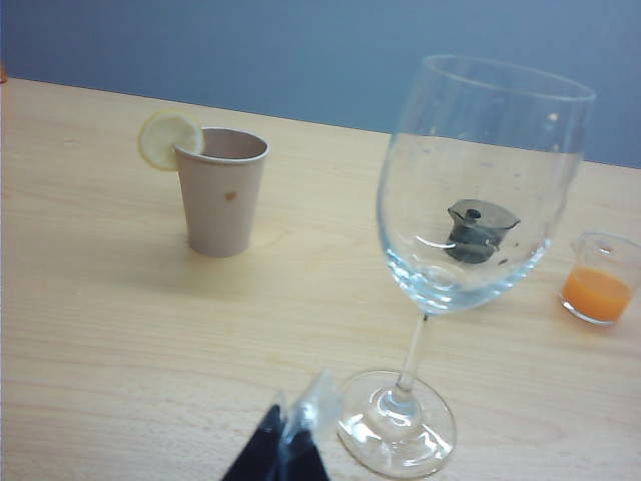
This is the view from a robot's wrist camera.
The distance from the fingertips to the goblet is 11.2 cm.
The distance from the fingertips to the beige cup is 27.8 cm.
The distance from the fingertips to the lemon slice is 29.2 cm.
